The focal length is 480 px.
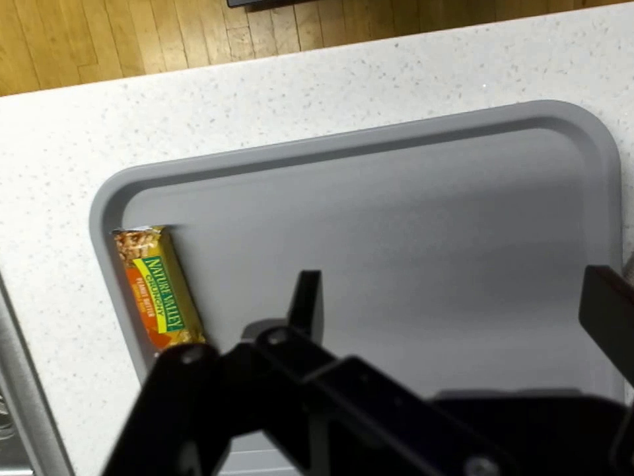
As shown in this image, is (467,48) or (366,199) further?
(366,199)

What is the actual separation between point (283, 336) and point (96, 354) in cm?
42.3

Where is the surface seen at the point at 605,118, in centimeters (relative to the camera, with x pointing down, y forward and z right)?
(-8.7, 33.2, 21.0)

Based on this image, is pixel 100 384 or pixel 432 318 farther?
pixel 100 384

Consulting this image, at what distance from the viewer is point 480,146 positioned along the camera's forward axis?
35.1 centimetres

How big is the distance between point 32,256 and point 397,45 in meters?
0.363

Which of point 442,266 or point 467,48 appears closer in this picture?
point 467,48

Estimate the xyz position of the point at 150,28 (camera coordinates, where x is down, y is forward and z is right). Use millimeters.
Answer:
(-522, 1242, -411)

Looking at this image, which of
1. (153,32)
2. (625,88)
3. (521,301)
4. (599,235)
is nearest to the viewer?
(625,88)

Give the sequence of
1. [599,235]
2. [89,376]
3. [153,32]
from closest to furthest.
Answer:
1. [599,235]
2. [89,376]
3. [153,32]

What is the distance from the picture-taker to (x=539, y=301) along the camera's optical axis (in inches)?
14.86

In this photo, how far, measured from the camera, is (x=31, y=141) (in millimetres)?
419

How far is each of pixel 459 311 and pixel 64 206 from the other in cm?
34.6

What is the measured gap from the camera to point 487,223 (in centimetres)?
36.7

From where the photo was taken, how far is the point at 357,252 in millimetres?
394

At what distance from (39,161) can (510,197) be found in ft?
1.262

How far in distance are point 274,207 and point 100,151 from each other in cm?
14.9

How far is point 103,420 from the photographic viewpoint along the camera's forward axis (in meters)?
0.499

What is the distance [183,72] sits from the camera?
379mm

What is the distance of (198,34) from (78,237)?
3.076 feet

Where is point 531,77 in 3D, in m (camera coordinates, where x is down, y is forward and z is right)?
(-0.116, 0.333, 0.154)

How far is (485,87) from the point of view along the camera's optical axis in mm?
341

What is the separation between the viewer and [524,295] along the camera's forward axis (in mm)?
379
